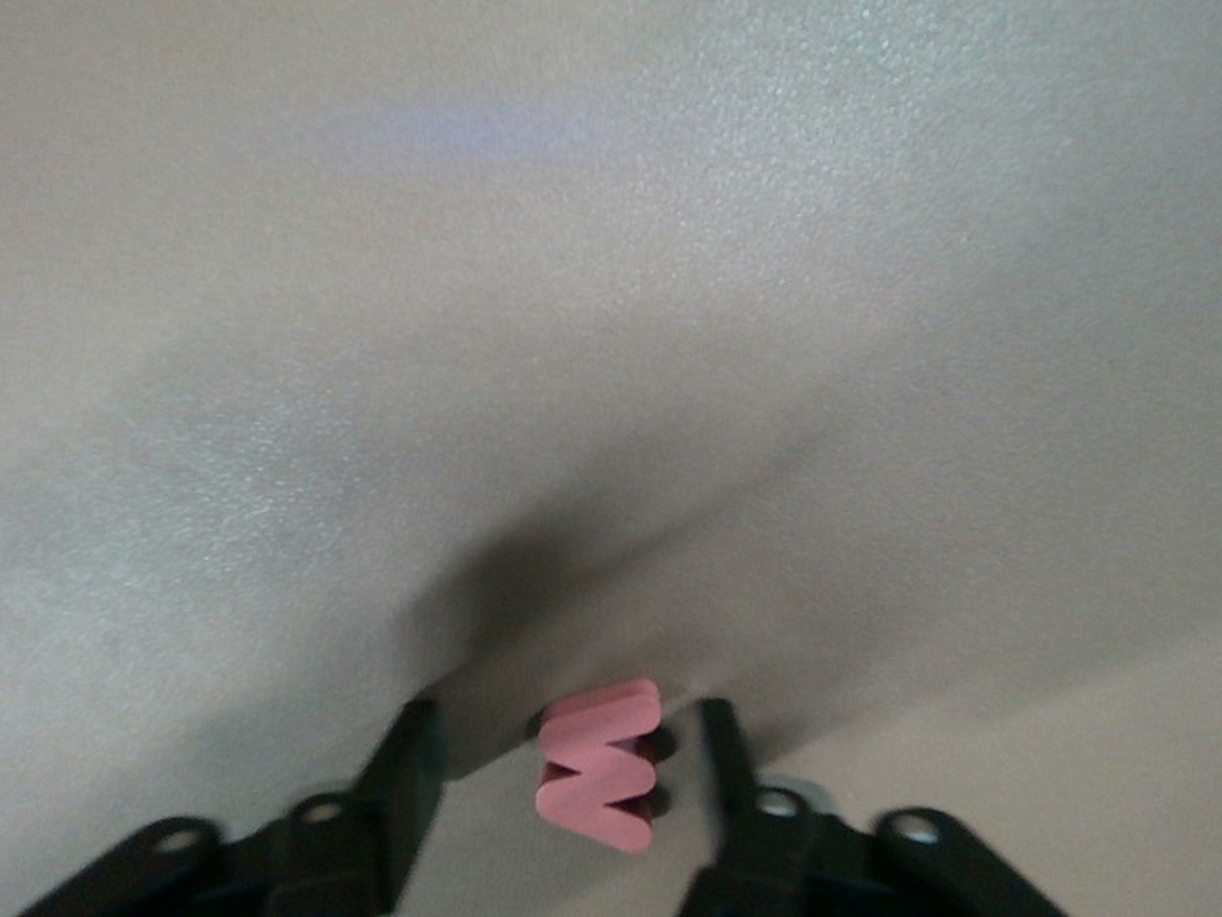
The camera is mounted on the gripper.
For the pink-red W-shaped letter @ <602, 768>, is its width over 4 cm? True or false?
False.
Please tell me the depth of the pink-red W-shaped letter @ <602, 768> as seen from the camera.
In camera coordinates, the pink-red W-shaped letter @ <602, 768> has a depth of 14.7 cm.
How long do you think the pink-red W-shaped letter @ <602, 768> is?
The length of the pink-red W-shaped letter @ <602, 768> is about 3.2 cm.
